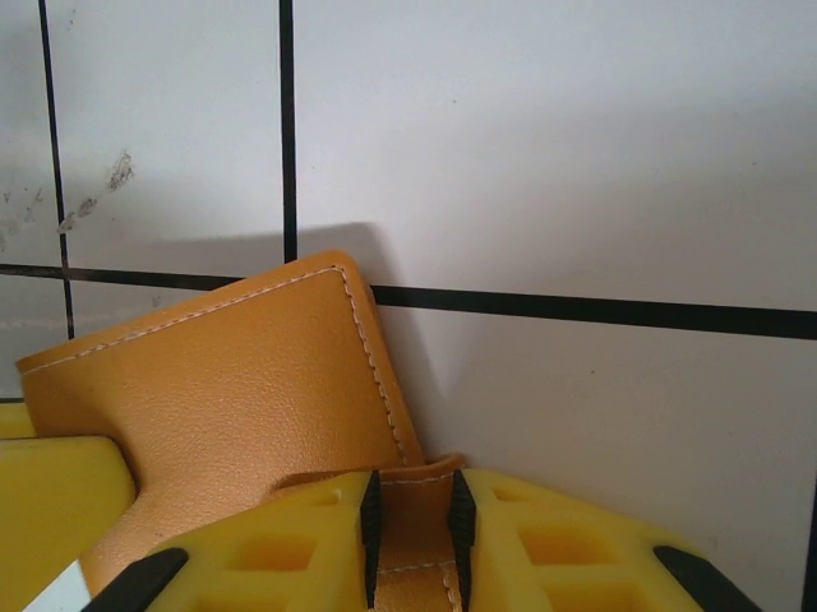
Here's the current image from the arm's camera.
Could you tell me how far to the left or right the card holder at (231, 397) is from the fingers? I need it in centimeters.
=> Left 3.8 centimeters
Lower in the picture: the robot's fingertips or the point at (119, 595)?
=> The point at (119, 595)
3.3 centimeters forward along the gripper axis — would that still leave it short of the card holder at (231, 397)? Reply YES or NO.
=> NO
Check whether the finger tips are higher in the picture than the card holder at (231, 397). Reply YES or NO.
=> NO
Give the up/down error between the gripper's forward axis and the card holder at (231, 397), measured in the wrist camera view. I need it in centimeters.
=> Up 1.2 centimeters
